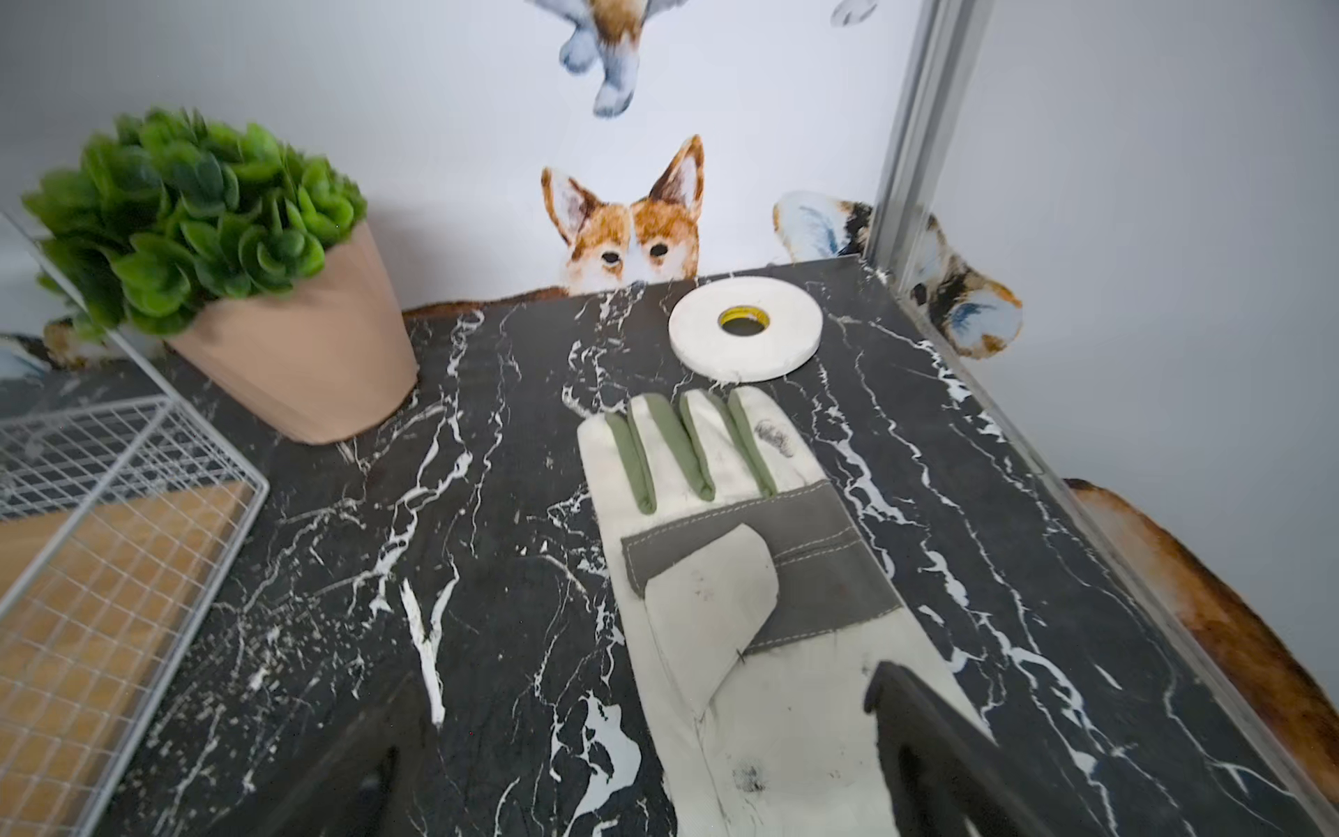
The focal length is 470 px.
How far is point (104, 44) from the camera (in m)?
0.324
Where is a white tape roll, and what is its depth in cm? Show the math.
Location: (741, 300)
Edge pixels: (669, 329), (821, 329)
Apparent size = 821 - 669 = 152 px
Real size ≈ 12.0 cm
Distance from the camera = focal length × real size / apparent size = 470 × 12.0 / 152 = 37.1 cm
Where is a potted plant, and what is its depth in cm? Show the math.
Location: (211, 242)
Edge pixels: (185, 357), (290, 146)
Apparent size = √((290 - 185)² + (357 - 146)²) = 236 px
Real size ≈ 12.4 cm
Distance from the camera = focal length × real size / apparent size = 470 × 12.4 / 236 = 24.7 cm
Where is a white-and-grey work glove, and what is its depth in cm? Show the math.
Location: (764, 617)
Edge pixels: (629, 655), (886, 579)
Apparent size = √((886 - 629)² + (655 - 579)²) = 268 px
Real size ≈ 13.3 cm
Distance from the camera = focal length × real size / apparent size = 470 × 13.3 / 268 = 23.3 cm
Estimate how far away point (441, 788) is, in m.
0.203
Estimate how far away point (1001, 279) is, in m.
0.361
